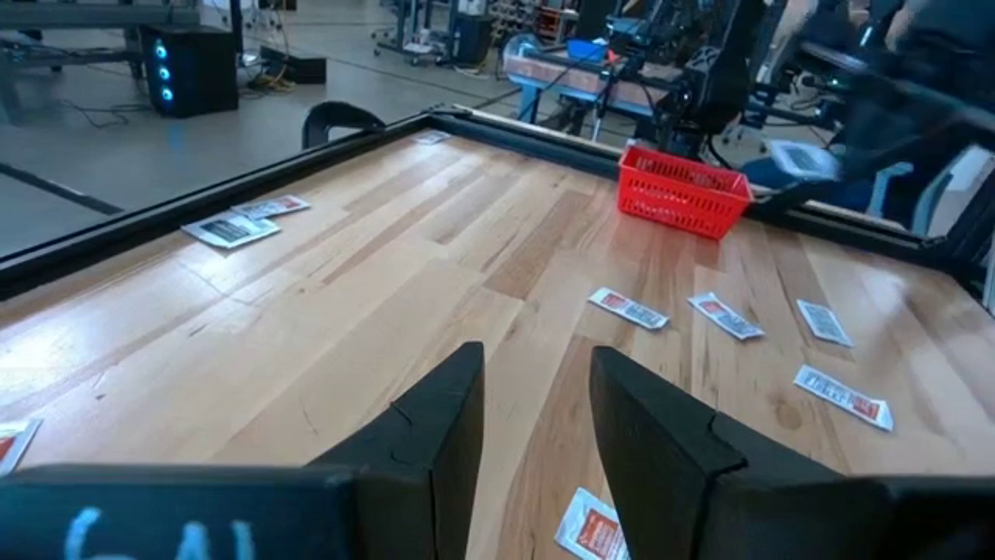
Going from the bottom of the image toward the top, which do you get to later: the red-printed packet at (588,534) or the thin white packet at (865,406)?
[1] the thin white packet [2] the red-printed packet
1
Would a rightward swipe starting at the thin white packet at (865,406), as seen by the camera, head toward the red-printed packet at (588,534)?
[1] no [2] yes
1
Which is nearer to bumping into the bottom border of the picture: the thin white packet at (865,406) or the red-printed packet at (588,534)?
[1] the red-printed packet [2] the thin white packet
1
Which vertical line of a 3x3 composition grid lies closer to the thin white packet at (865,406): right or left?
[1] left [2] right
2
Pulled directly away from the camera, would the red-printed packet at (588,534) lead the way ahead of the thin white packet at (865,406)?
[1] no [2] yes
1
